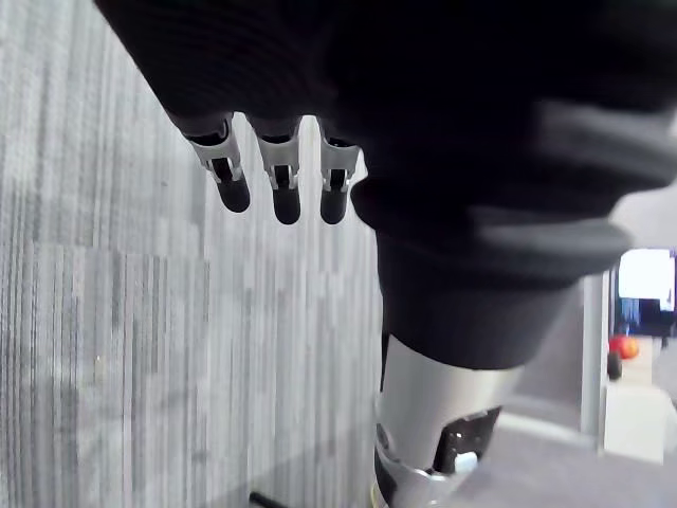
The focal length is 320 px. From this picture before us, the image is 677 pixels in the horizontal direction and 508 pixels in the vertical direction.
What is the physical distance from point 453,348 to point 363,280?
114.6 cm

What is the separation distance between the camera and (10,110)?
484mm

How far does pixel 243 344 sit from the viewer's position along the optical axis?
0.808 meters

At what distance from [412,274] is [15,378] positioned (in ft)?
2.294

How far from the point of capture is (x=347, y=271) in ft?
3.718

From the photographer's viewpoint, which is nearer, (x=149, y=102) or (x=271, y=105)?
(x=271, y=105)

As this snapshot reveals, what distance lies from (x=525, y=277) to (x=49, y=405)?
0.733 meters

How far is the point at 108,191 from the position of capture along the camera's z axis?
0.588 m

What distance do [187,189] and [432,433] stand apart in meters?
0.756

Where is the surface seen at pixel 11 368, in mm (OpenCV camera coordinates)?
(-518, 160, 482)

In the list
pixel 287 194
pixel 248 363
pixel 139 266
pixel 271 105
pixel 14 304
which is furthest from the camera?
pixel 248 363

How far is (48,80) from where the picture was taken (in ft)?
1.704

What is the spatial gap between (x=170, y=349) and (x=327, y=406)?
0.559 meters

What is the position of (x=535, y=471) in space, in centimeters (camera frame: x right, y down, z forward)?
(82.6, 90.3, 138.9)

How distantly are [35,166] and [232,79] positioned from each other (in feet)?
2.200

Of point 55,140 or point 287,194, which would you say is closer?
point 287,194

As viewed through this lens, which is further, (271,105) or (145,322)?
(145,322)

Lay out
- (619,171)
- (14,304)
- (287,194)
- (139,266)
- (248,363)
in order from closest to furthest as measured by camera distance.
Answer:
1. (619,171)
2. (287,194)
3. (14,304)
4. (139,266)
5. (248,363)

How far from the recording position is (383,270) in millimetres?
70

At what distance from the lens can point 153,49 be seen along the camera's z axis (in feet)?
0.177

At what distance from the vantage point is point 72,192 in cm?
54.6

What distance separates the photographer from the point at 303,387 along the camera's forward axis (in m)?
0.958

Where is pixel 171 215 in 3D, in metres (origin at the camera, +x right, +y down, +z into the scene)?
(-0.371, -0.105, 0.675)
